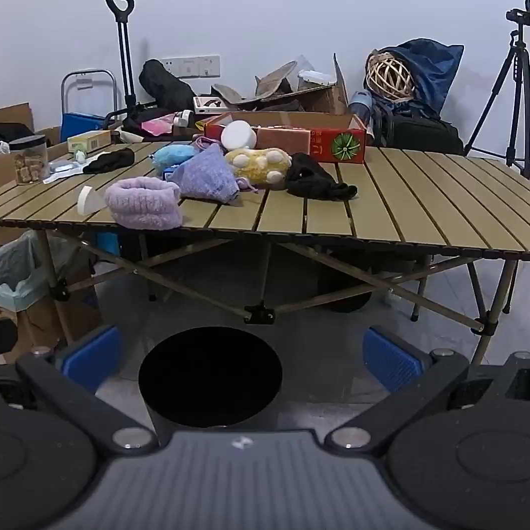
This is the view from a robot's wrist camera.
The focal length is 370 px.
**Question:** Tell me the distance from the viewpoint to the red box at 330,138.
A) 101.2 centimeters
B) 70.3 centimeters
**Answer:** B)

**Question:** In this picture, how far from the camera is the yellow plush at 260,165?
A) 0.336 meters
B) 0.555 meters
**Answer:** B)

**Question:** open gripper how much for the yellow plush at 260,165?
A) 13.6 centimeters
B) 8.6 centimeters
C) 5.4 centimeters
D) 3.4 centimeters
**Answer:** C)

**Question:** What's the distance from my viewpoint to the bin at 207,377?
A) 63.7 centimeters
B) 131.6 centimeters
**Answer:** A)

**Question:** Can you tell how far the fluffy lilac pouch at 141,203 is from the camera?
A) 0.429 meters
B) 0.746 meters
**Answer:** A)

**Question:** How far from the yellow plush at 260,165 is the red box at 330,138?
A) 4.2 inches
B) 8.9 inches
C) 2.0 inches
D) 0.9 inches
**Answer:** B)

